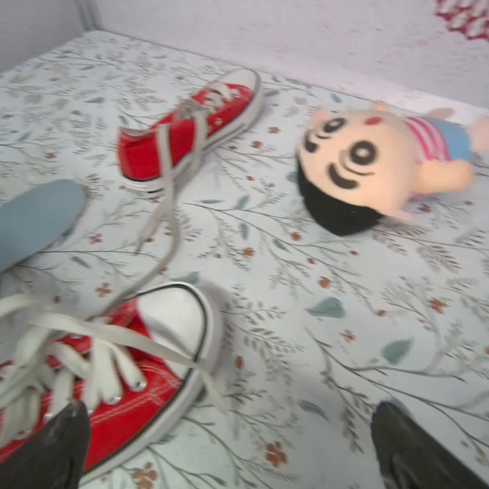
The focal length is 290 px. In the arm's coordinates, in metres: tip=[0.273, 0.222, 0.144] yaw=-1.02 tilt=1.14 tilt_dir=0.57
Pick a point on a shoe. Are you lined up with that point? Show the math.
Shoe: at (211, 117)
Going straight down, the gripper lands at: (242, 465)
Gap right in the image ≈ -0.032 m
Gap up in the image ≈ 0.320 m
Image right, in the arm's axes = (cos(yaw), sin(yaw)) = (cos(-1.02), sin(-1.02)) = (0.523, -0.852)
Image up, in the arm's axes = (-sin(yaw), cos(yaw)) = (0.852, 0.523)
Move = gap right * image right + gap up * image up = -0.032 * (0.523, -0.852) + 0.320 * (0.852, 0.523) = (0.256, 0.195) m
Goal = tip + move = (0.273, 0.222) + (0.256, 0.195) = (0.529, 0.417) m
Length of the move = sqrt(0.256^2 + 0.195^2) = 0.322 m
Lined up (within 0.02 m)? 0.322 >= 0.02, so no
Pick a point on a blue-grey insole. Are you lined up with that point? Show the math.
Blue-grey insole: at (27, 224)
Going straight down, the gripper lands at: (242, 465)
Gap right in the image ≈ -0.227 m
Gap up in the image ≈ 0.197 m
Image right, in the arm's axes = (cos(yaw), sin(yaw)) = (cos(-1.02), sin(-1.02)) = (0.523, -0.852)
Image up, in the arm's axes = (-sin(yaw), cos(yaw)) = (0.852, 0.523)
Move = gap right * image right + gap up * image up = -0.227 * (0.523, -0.852) + 0.197 * (0.852, 0.523) = (0.049, 0.296) m
Goal = tip + move = (0.273, 0.222) + (0.049, 0.296) = (0.322, 0.518) m
Length of the move = sqrt(0.049^2 + 0.296^2) = 0.300 m
Lined up (within 0.02 m)? 0.300 >= 0.02, so no
